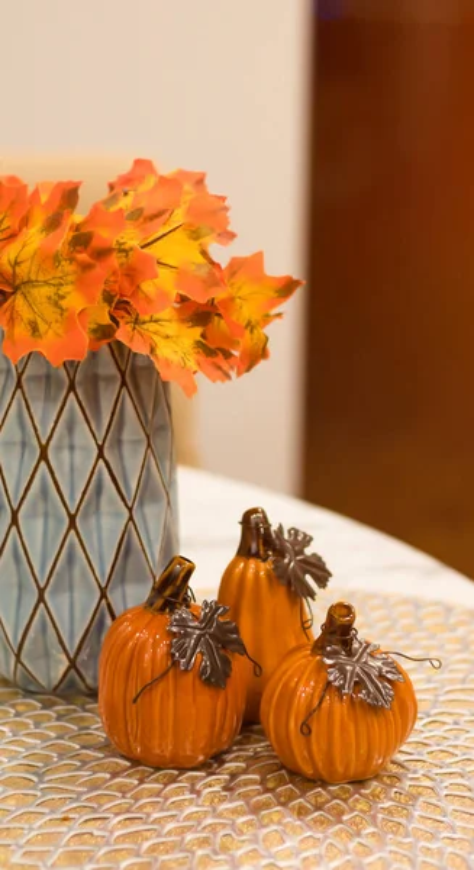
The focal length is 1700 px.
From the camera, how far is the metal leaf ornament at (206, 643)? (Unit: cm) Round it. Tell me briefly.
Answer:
Looking through the camera, the metal leaf ornament at (206, 643) is about 91 cm away.
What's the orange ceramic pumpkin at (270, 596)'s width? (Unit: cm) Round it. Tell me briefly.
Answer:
The true width of the orange ceramic pumpkin at (270, 596) is 5 cm.
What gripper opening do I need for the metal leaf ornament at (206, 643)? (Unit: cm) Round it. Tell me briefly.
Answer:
The breadth of the metal leaf ornament at (206, 643) is about 5 cm.
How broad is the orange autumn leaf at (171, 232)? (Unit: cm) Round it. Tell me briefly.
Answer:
The real width of the orange autumn leaf at (171, 232) is roughly 8 cm.
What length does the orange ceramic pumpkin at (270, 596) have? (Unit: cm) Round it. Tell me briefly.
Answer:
The real-world length of the orange ceramic pumpkin at (270, 596) comes to approximately 12 cm.
